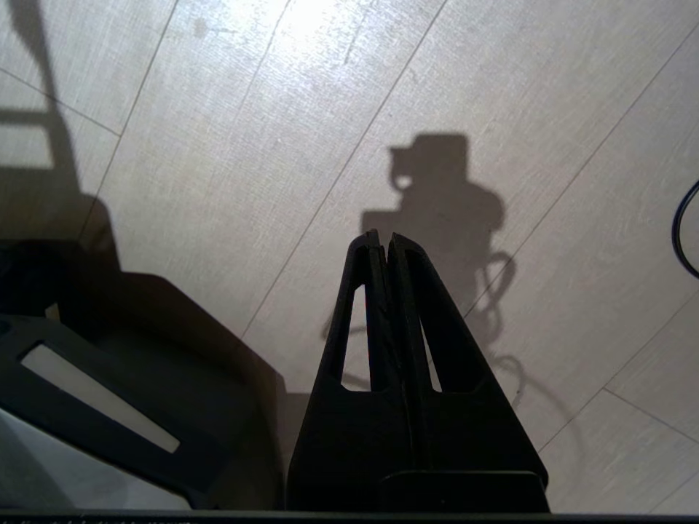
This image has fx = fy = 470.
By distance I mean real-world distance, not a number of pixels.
* **distance between the point at 403,194 and the point at 28,465:** 36.5 centimeters
* **real distance the point at 686,403 to the point at 260,118:** 60.1 centimeters
* **the point at 686,403 behind the point at 525,191 (depth):** 10.7 centimeters
* **the point at 490,86 z-depth:** 43.1 centimeters
* **viewer distance to the point at 260,118:** 44.5 centimeters
